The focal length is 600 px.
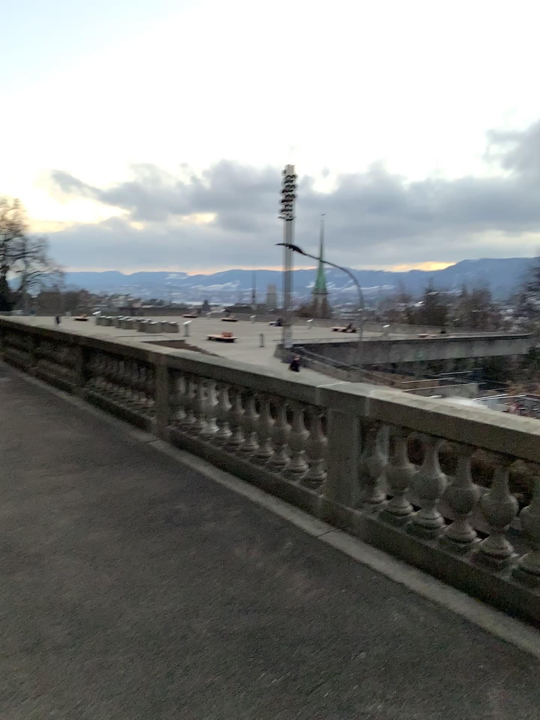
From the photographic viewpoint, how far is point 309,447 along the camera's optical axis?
15.9ft

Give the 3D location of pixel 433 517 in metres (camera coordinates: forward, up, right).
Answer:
(3.78, -1.04, 1.04)

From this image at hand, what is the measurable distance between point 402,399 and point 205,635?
1906 millimetres

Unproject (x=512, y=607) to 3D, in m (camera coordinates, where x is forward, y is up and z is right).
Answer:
(3.33, -1.42, 1.35)

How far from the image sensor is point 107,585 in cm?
353

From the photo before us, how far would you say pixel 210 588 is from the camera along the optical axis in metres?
3.57

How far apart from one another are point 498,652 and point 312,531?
1.69 metres

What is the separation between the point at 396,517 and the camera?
4109mm

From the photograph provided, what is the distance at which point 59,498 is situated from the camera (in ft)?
16.0

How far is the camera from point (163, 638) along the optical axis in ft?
9.88

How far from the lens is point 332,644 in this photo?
120 inches

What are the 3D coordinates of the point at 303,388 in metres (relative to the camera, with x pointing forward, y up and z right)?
(4.77, -0.29, 0.28)

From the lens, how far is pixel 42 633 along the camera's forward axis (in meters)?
2.99

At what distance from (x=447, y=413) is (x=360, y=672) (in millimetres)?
1543

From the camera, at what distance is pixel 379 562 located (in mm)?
3990

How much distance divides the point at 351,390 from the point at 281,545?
1198 millimetres
